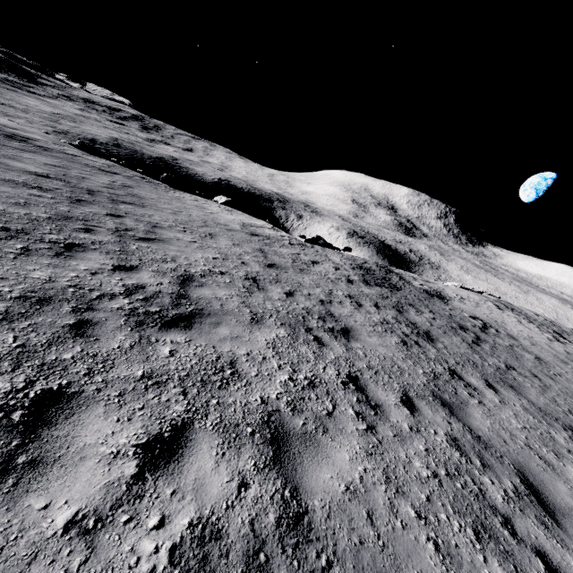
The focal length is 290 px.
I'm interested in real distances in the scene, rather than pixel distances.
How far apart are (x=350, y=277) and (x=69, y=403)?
12.2 m

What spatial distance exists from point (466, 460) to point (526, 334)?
17250mm

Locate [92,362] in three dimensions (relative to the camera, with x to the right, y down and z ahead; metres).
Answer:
(-2.09, 0.82, 3.09)

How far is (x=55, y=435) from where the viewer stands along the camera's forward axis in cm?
224

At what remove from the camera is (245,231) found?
46.9 ft

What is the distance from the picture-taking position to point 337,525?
2453 mm

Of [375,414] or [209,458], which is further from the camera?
[375,414]

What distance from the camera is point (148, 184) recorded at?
53.0 feet

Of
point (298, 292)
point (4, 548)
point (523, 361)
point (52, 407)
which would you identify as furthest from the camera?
point (523, 361)

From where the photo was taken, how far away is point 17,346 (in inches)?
113

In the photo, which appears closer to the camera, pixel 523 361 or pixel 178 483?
pixel 178 483

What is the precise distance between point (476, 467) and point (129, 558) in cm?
445

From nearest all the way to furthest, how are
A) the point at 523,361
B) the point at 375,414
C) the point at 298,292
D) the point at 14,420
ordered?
the point at 14,420 → the point at 375,414 → the point at 298,292 → the point at 523,361

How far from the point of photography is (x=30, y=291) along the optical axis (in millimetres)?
3734

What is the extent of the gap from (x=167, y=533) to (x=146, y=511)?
21 cm

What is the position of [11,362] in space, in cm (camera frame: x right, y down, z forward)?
(-258, 71, 268)

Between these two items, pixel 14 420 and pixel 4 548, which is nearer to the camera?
pixel 4 548

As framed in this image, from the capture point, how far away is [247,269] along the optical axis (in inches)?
337

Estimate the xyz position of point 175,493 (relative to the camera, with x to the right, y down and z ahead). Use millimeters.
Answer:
(-845, 1584, 2189)

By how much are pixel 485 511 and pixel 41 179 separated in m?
12.7

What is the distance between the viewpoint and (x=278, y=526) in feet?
7.39

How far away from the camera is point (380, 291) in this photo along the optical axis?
1316cm

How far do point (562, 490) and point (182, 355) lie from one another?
614 cm
